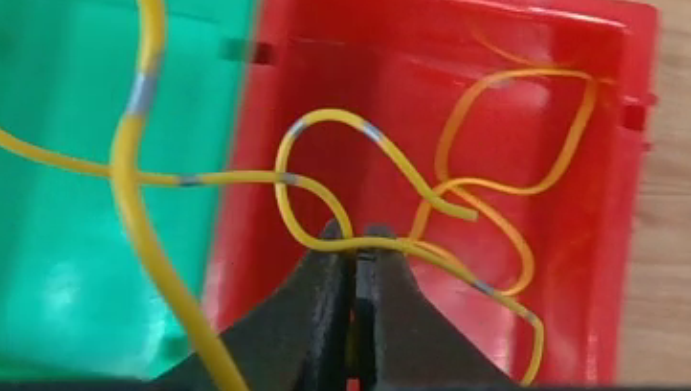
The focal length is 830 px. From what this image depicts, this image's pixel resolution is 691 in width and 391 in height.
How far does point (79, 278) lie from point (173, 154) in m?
0.06

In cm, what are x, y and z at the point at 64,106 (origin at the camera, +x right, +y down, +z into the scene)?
(-11.0, -3.6, 32.9)

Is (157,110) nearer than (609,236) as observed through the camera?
No

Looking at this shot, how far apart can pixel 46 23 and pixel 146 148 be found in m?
0.07

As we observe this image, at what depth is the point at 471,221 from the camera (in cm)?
31.3

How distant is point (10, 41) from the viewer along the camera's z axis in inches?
12.60

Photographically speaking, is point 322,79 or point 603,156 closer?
point 603,156

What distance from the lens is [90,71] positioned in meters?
0.33

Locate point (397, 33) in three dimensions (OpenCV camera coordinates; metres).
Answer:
(0.018, -0.057, 0.286)

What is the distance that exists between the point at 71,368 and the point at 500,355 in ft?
0.54

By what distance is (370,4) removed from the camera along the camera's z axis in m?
0.26

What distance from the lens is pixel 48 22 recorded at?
12.98 inches

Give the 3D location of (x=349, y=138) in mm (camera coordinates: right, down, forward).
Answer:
(2, -22, 318)

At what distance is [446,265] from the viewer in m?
0.30

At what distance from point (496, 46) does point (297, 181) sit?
0.09 metres

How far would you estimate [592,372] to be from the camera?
0.24 metres

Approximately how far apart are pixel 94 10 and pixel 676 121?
23.3 cm

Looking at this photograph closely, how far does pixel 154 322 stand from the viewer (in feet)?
1.06

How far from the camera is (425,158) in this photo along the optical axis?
1.036ft

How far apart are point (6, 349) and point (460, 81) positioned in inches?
7.97
